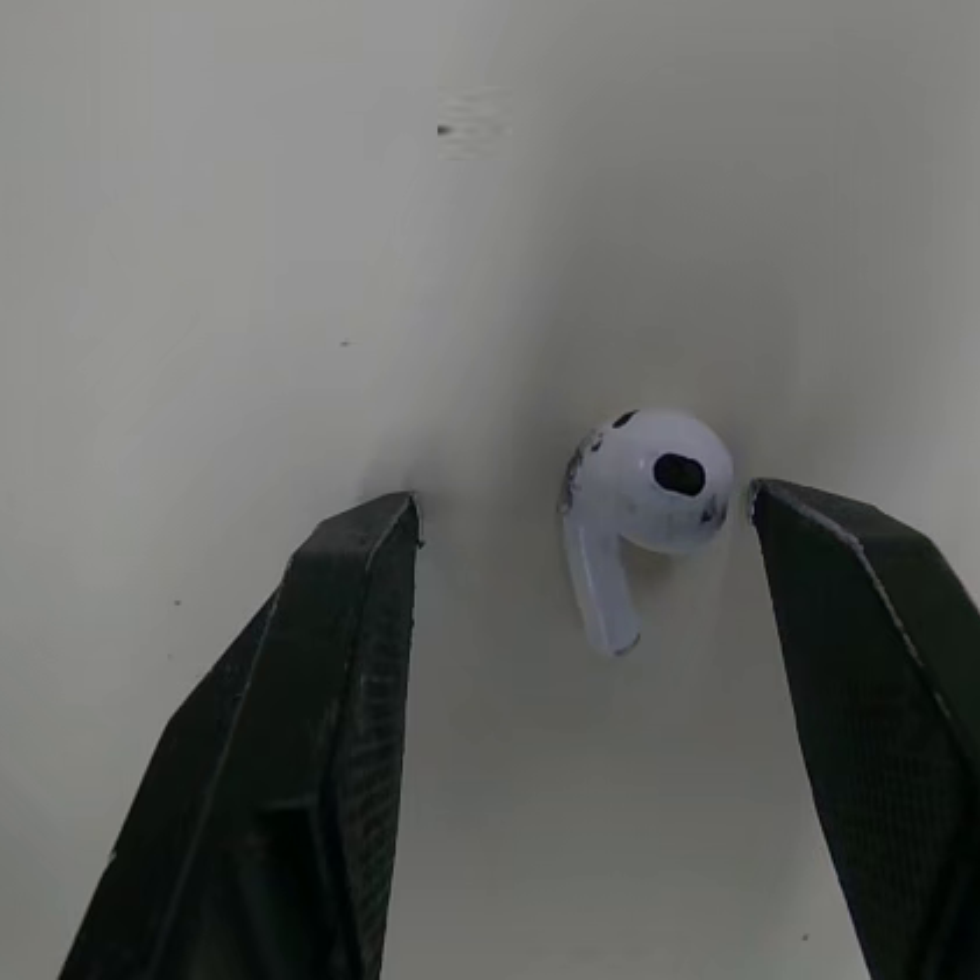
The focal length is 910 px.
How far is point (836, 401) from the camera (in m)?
0.102
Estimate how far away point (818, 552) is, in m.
0.083
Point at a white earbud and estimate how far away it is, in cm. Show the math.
Position in the image: (641, 494)
Opposite edges: (573, 590), (698, 422)
Size in pixels = √((698 − 573)² + (590 − 422)²) = 209 px
Actual size ≈ 2.3 cm
Distance from the camera = focal length × actual size / size in pixels = 910 × 2.3 / 209 = 10.0 cm
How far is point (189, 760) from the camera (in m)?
0.064
